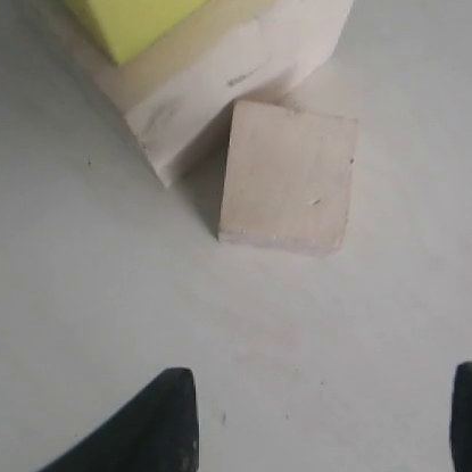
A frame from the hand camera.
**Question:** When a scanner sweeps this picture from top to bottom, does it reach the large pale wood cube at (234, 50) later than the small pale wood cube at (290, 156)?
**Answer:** no

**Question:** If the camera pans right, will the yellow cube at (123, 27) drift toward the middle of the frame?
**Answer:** no

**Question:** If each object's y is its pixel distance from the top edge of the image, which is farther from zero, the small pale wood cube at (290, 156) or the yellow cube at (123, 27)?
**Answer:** the small pale wood cube

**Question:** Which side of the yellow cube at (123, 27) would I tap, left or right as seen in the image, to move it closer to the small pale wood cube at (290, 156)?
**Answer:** left

